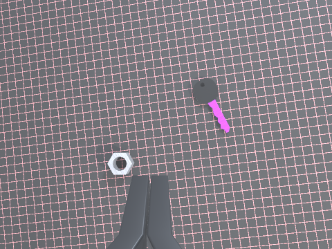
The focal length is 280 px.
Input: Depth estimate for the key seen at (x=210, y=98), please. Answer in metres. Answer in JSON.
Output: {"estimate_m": 0.252}
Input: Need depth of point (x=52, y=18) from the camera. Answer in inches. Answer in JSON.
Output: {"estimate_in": 10.9}
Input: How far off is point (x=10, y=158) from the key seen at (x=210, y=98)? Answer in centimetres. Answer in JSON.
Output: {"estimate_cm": 19.7}
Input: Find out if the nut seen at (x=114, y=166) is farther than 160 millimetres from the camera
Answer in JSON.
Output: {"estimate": true}
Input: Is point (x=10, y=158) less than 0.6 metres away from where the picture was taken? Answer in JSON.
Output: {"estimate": true}
